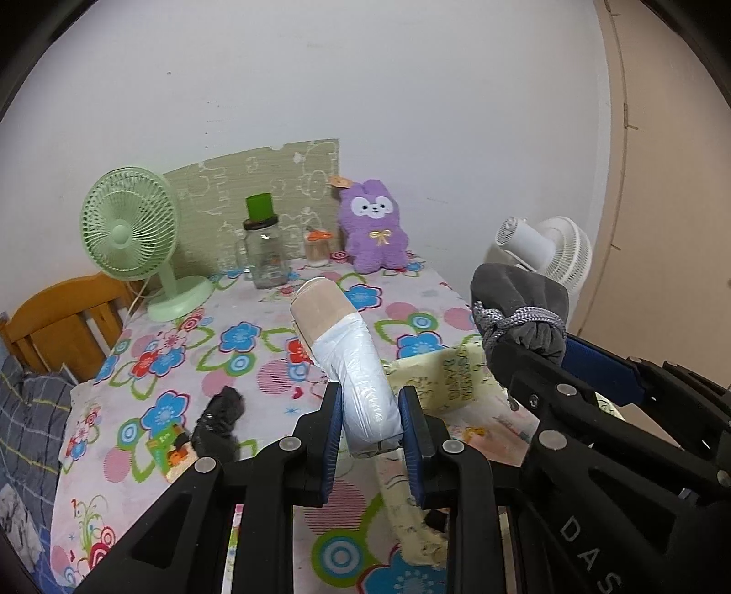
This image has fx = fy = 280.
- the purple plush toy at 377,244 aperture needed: 4.6 inches.
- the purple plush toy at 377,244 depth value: 22.1 inches.
